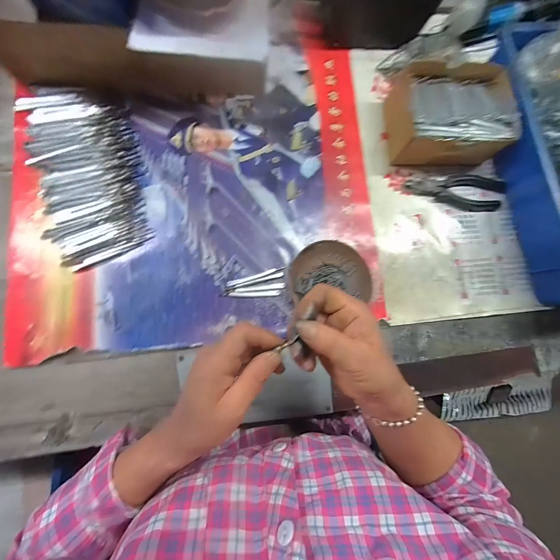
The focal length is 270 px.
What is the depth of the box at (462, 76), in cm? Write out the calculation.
Edges: (383, 104), (514, 104)
True size across the line of sight ≈ 20.0 cm
Size in the image = 514 - 383 = 131 px
Depth = focal length · true size / size in the image = 270 · 20.0 / 131 = 41.2 cm
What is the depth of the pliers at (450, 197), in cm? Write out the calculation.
Edges: (402, 187), (501, 201)
True size across the line of sight ≈ 16.1 cm
Size in the image = √((501 - 402)² + (201 - 187)²) = 100 px
Depth = focal length · true size / size in the image = 270 · 16.1 / 100 = 43.5 cm
